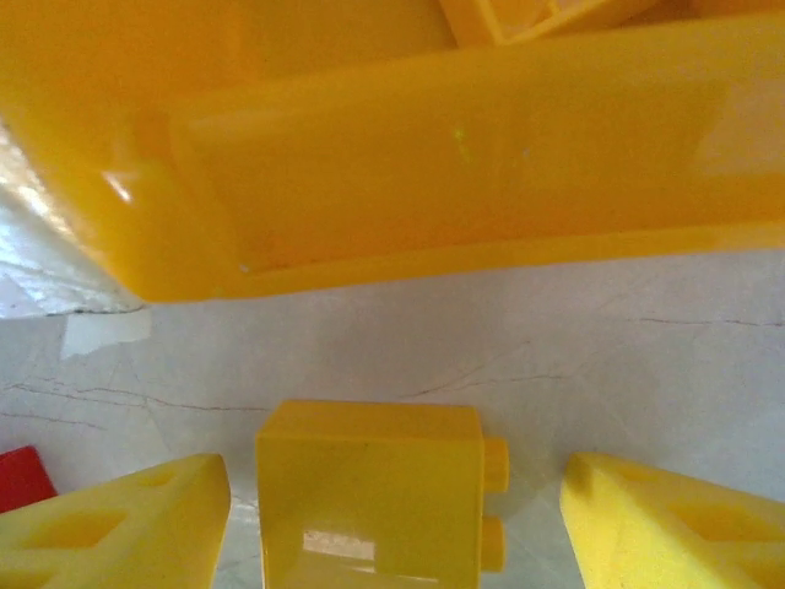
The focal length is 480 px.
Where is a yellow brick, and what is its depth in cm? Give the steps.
Location: (368, 491)
Edge pixels: (259, 495), (485, 495)
Span in pixels = 485 - 259 = 226 px
True span ≈ 3.8 cm
Distance from the camera = focal length * true span / span in pixels = 480 * 3.8 / 226 = 8.1 cm
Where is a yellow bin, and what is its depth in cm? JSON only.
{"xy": [429, 160], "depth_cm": 4.5}
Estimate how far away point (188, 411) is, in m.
0.098
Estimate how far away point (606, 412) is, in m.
0.090
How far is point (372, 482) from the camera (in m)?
0.080
